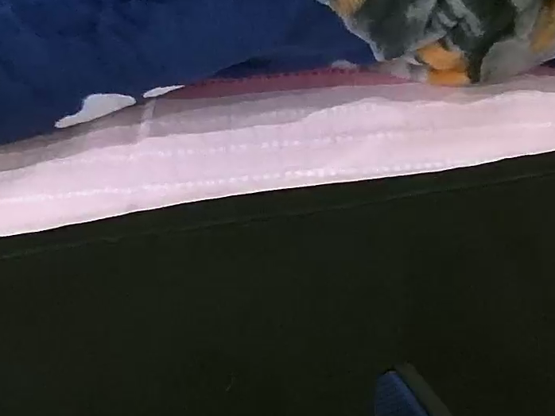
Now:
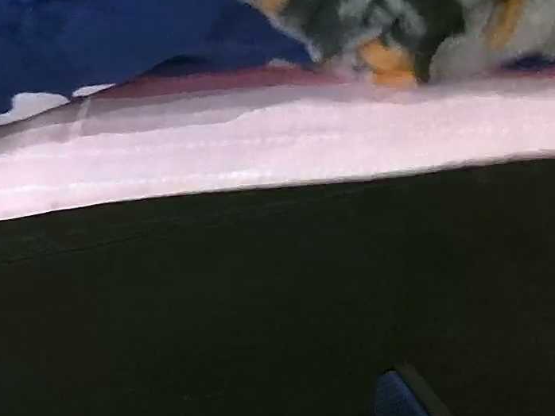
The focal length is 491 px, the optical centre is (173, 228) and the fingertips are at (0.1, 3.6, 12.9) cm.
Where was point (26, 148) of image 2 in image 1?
[92, 150]
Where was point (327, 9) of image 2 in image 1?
[395, 13]
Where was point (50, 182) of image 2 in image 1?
[121, 184]
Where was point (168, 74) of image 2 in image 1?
[235, 75]
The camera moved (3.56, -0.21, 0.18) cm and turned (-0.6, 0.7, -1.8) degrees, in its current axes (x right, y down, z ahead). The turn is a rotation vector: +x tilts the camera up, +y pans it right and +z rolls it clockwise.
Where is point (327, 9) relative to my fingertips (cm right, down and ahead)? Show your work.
In image 1: (395, 13)
Lens distortion: too large to triangulate
Depth ≈ 19.1 cm
Right of the camera ≈ 6.7 cm
Down from the camera ≈ -9.5 cm
From the fingertips = (right, down, depth) - fingertips = (6.7, -9.5, 19.1) - (0.1, 3.6, 12.9) = (6.6, -13.1, 6.2) cm
Between the fingers? no
